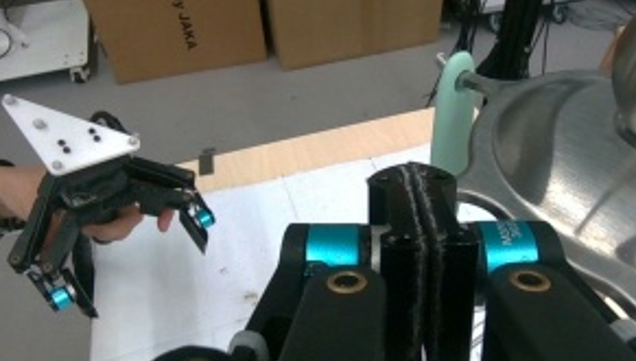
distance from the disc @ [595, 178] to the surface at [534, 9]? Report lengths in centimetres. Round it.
The distance is about 146 cm.
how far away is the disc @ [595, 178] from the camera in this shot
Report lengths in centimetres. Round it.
Looks like 10 cm.
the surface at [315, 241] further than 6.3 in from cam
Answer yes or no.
No.
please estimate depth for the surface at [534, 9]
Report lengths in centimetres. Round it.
134 cm, roughly.
